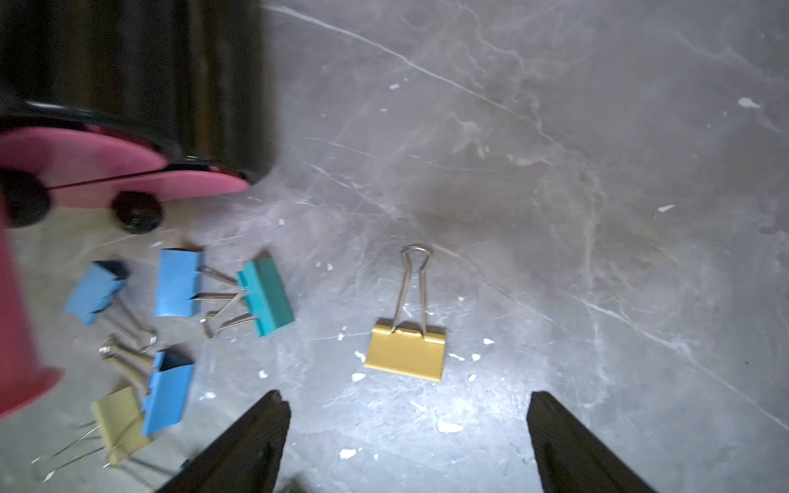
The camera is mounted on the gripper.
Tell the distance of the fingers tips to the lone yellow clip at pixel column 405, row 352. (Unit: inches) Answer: 3.6
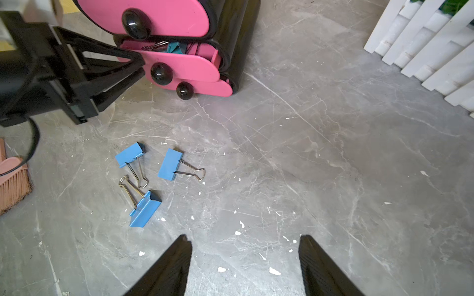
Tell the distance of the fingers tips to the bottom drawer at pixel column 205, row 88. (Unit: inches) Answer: 11.0
